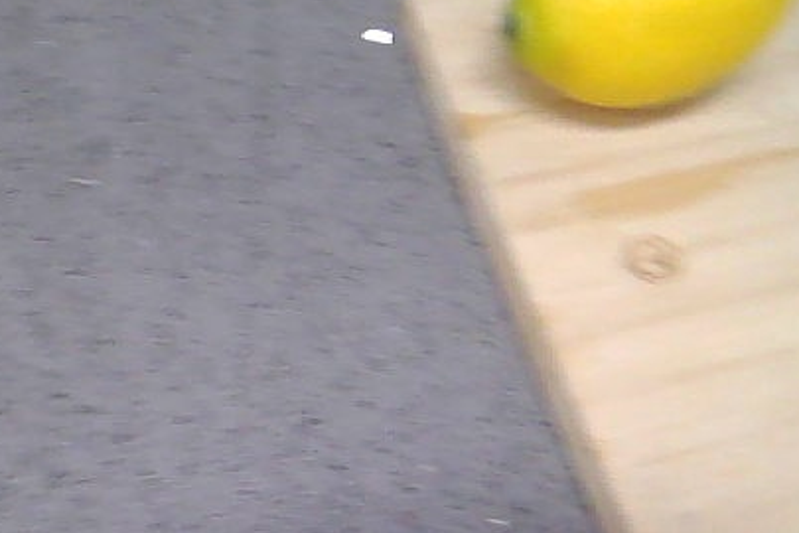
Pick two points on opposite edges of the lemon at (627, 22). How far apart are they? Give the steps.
Actual size ≈ 7.7 cm
Endpoints: (506, 22), (778, 22)
Size in the image = 778 - 506 = 272 px
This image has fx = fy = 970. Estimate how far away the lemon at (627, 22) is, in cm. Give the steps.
Depth = focal length · actual size / size in the image = 970 · 7.7 / 272 = 27.5 cm
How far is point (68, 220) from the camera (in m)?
0.307
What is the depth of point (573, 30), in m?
0.274
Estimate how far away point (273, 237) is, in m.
0.306
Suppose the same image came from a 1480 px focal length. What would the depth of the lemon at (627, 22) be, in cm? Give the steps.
Depth = focal length · actual size / size in the image = 1480 · 7.7 / 272 = 41.9 cm
